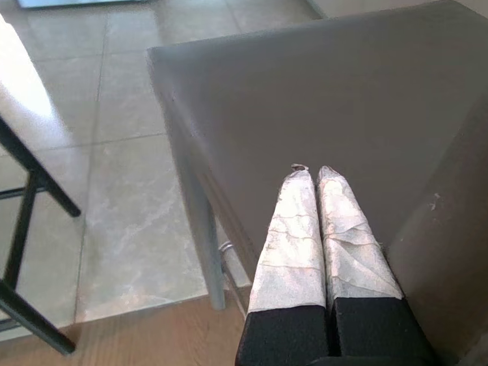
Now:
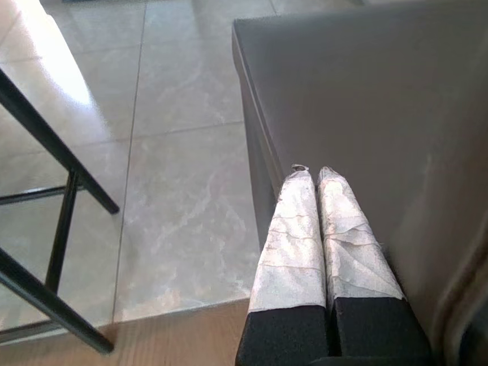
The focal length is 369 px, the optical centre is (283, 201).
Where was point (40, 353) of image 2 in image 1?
out of view
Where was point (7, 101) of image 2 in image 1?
out of view
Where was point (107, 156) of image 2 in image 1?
[68, 161]
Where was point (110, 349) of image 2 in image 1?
[72, 349]
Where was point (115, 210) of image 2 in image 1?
[76, 213]
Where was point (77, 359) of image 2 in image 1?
[36, 361]
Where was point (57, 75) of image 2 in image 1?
[14, 82]
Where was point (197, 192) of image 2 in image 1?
[161, 194]
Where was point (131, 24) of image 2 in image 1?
[92, 33]
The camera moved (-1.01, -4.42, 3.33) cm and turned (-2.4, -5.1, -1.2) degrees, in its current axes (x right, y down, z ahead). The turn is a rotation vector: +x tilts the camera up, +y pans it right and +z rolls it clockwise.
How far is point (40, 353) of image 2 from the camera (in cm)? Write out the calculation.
In image 1: out of view, so can't triangulate
Estimated depth: about 73.9 cm
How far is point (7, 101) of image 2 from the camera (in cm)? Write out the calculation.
In image 1: out of view, so can't triangulate
Estimated depth: about 63.9 cm
